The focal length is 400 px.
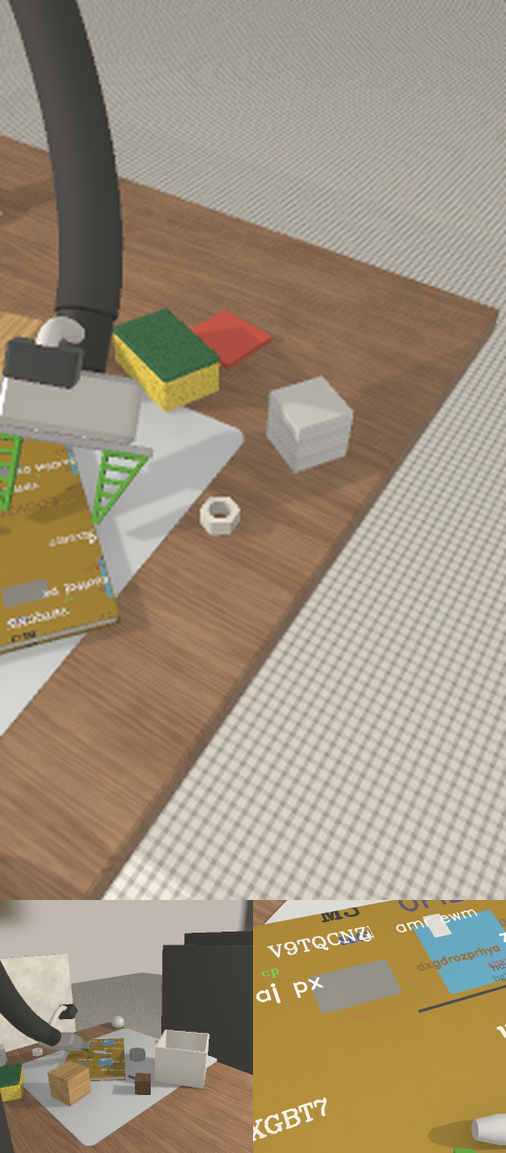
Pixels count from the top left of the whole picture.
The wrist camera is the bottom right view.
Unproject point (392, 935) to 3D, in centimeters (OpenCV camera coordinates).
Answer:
(0.5, -3.4, 15.1)

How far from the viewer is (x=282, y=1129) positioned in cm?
10.9

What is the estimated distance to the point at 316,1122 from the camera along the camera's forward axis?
0.366ft

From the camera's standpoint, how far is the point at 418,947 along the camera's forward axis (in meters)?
0.150

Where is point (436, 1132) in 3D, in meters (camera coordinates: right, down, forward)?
(0.016, 0.030, 0.114)

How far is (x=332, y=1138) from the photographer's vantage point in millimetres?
110

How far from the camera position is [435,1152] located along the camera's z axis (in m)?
0.111

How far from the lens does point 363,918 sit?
0.505 feet

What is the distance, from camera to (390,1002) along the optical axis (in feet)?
0.444

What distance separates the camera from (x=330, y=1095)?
0.116 m

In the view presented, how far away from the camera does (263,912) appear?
16.4 cm

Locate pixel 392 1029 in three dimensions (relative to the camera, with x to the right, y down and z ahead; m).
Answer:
(0.004, 0.001, 0.130)
